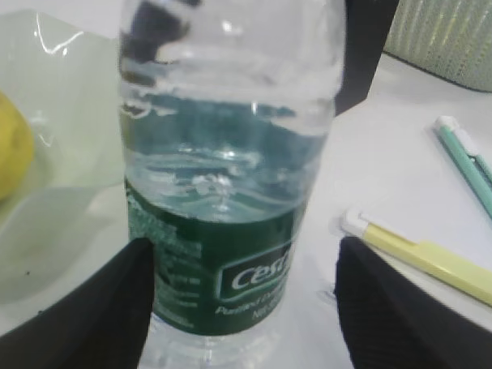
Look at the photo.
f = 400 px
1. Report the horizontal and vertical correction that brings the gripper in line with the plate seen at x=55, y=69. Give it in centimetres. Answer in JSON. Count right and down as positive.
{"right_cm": -11.9, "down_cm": -3.6}
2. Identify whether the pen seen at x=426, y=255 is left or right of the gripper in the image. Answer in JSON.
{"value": "right"}
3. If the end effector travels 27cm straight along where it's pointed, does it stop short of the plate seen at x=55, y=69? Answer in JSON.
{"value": false}
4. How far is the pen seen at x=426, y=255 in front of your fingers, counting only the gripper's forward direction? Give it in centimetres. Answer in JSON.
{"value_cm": 4.6}
